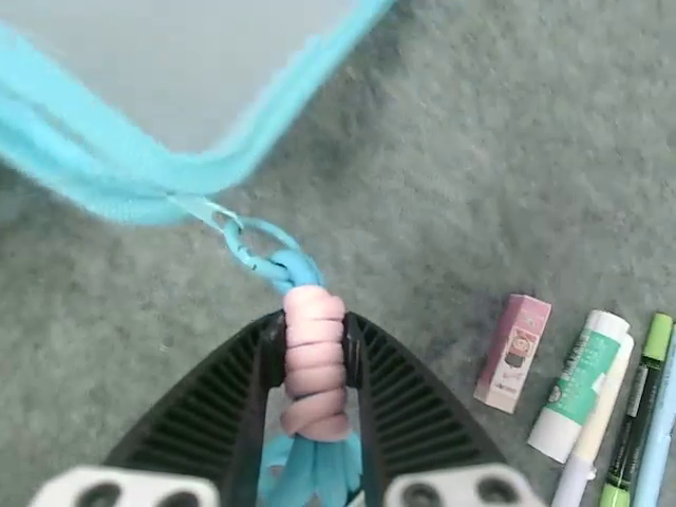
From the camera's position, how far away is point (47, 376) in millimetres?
213

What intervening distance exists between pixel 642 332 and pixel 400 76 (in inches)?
7.74

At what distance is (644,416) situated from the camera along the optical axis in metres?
0.27

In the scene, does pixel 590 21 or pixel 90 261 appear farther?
pixel 590 21

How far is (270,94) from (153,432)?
18.4 centimetres

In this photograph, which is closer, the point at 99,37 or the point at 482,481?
the point at 482,481

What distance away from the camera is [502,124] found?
0.849 ft

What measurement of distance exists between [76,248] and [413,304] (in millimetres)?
162

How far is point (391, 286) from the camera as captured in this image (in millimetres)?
244

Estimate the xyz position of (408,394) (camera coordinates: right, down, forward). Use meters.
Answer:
(0.013, 0.029, 0.099)

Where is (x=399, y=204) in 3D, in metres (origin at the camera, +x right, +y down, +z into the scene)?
(0.027, -0.026, 0.246)

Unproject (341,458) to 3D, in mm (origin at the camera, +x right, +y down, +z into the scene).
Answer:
(-2, 54, 127)

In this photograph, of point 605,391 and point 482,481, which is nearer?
point 482,481

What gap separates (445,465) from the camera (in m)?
0.08

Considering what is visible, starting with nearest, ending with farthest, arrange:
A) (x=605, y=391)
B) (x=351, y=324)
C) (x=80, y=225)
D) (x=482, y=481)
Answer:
(x=482, y=481) → (x=351, y=324) → (x=80, y=225) → (x=605, y=391)

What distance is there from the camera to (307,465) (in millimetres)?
124

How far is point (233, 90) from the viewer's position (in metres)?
0.23

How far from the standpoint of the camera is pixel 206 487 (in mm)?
71

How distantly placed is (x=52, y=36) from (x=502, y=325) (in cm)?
25.8

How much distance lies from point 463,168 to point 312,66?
0.309ft

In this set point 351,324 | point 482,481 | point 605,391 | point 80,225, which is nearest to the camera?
point 482,481

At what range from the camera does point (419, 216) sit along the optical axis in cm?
24.8

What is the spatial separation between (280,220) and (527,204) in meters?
0.13
